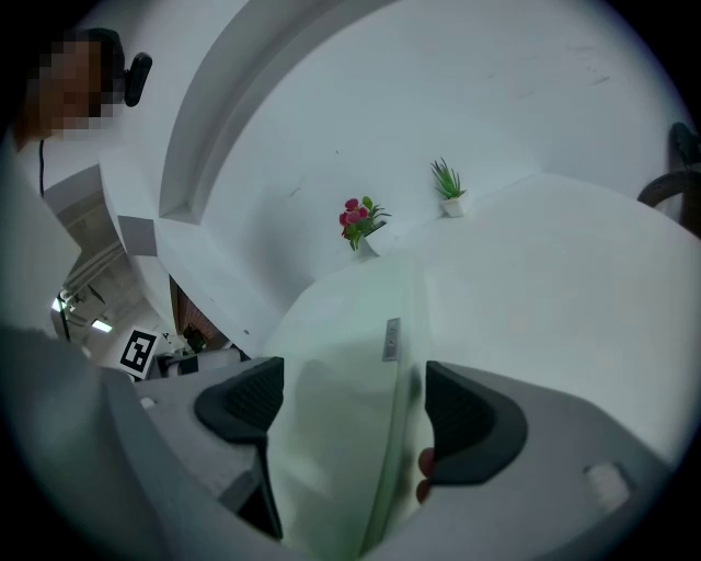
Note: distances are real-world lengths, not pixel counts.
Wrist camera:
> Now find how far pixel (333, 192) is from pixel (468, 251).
369 millimetres
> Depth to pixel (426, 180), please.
349 millimetres
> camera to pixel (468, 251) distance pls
240 millimetres
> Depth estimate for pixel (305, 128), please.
345 millimetres
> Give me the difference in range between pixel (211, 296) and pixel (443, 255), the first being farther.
369 millimetres
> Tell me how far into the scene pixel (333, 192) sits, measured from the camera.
432 millimetres
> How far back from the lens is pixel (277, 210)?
514 millimetres
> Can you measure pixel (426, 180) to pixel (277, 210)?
466 millimetres
